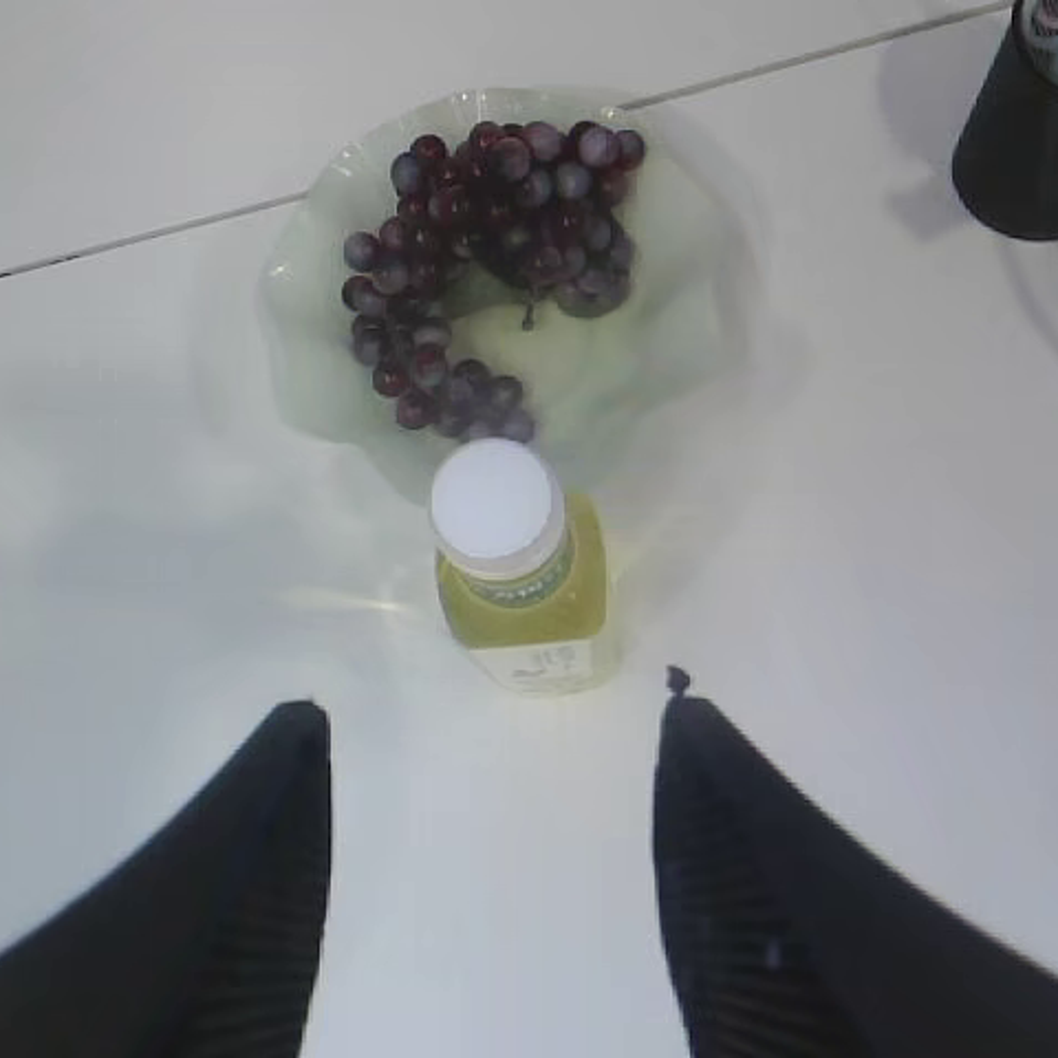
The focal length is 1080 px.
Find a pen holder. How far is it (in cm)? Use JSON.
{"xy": [1050, 159], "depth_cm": 48.5}
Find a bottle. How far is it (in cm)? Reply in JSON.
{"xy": [521, 563], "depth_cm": 32.3}
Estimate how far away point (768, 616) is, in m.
0.50
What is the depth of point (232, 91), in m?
0.65
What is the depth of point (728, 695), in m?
0.49
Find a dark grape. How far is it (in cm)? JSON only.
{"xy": [417, 406], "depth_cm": 53.1}
